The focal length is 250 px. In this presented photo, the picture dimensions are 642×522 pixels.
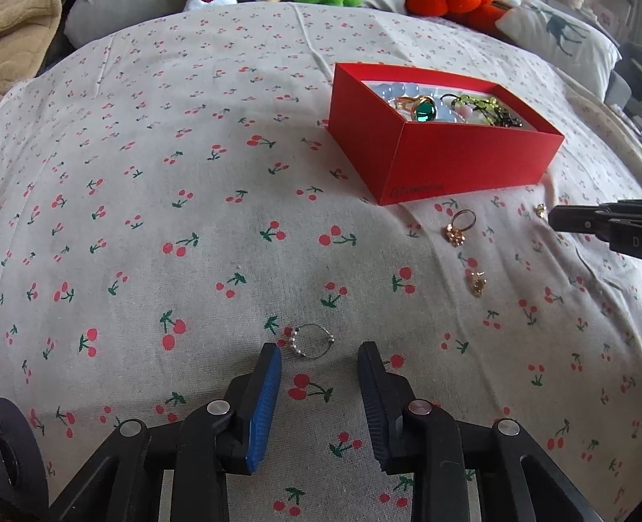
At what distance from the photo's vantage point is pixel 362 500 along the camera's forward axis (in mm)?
84

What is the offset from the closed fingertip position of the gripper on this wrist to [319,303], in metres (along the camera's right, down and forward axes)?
(-0.001, -0.020, 0.002)

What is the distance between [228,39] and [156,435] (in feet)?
1.442

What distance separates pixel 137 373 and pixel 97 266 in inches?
2.68

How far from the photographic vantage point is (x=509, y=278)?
0.151 metres

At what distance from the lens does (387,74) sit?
18.6 centimetres

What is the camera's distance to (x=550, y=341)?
126 millimetres

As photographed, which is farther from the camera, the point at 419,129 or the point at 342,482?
the point at 419,129

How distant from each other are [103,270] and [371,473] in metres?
0.159

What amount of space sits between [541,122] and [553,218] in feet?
0.310

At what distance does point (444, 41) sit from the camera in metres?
0.376

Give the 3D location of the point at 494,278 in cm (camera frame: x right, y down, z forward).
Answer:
(10.0, 0.5, 15.0)

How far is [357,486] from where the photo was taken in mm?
88

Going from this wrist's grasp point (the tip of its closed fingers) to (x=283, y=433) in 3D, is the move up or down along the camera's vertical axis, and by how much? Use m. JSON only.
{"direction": "down", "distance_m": 0.028}

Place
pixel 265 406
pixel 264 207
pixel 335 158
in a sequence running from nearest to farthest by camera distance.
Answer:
pixel 265 406, pixel 264 207, pixel 335 158

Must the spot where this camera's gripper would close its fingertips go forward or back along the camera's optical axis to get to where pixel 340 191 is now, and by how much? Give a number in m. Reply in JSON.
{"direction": "forward", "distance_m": 0.036}

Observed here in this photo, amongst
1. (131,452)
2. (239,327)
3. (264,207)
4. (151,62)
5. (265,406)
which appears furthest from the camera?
(151,62)

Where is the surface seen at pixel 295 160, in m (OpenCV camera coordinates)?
(-0.016, -0.070, 0.178)

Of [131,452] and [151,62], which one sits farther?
[151,62]

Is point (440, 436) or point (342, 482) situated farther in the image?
point (342, 482)

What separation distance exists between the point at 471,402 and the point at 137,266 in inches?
6.74

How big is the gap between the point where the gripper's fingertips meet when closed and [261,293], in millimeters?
36

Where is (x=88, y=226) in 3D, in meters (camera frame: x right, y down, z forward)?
(-0.146, -0.027, 0.140)

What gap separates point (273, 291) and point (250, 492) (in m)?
0.087

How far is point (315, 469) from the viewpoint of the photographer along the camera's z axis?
0.092 metres

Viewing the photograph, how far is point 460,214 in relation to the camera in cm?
17.2

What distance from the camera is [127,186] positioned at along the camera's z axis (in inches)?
6.19
